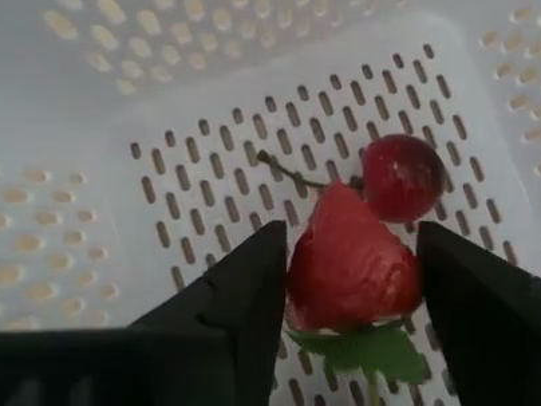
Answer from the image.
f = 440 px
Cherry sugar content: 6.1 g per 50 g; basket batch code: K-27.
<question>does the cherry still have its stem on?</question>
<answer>Yes, it does.</answer>
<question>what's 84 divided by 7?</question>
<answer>84 divided by 7 is 12.</answer>
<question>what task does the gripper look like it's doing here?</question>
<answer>Picking up or placing a strawberry</answer>
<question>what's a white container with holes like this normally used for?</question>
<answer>Holding or draining food</answer>
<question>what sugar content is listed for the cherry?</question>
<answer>The cherry's sugar content is listed as 6.1 g per 50 g.</answer>
